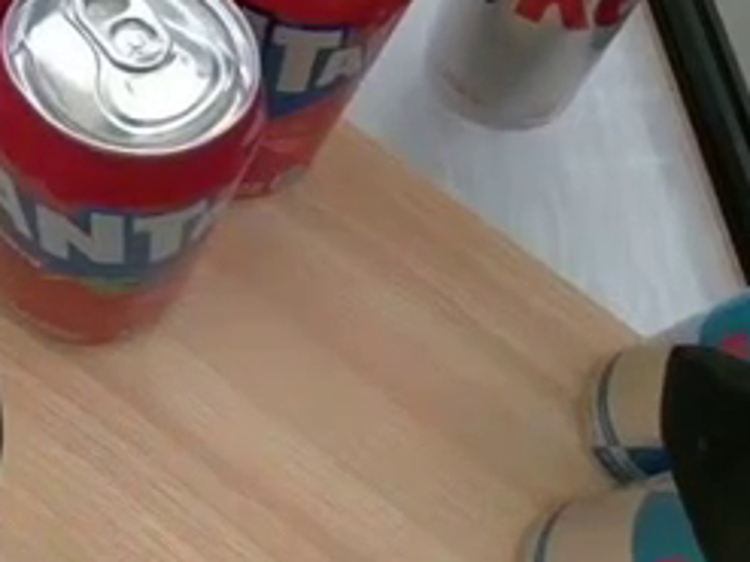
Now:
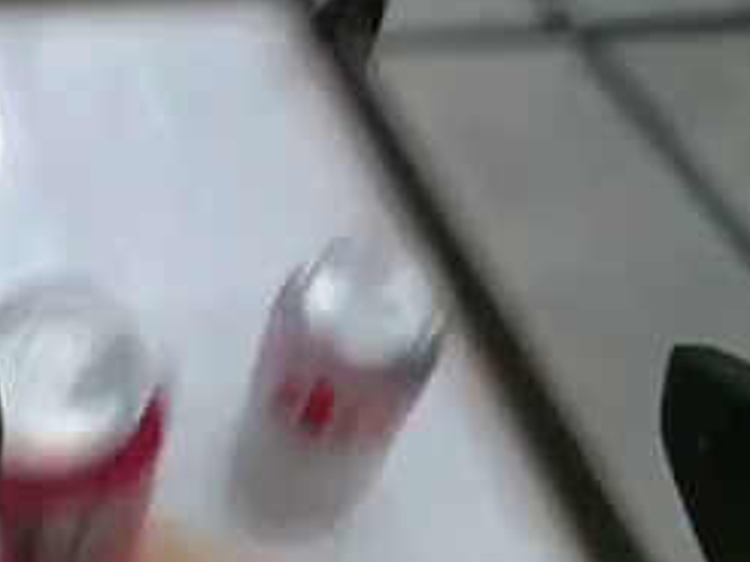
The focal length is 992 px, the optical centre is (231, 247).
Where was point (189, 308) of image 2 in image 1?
out of view
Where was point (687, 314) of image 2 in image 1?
out of view
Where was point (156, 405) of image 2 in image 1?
out of view
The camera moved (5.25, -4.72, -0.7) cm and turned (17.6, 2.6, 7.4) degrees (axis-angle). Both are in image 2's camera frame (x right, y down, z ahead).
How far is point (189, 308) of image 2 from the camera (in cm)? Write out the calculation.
Match in image 1: out of view, so can't triangulate
Depth ≈ 49.9 cm
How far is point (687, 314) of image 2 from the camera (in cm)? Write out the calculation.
Match in image 1: out of view, so can't triangulate
Depth ≈ 172.2 cm
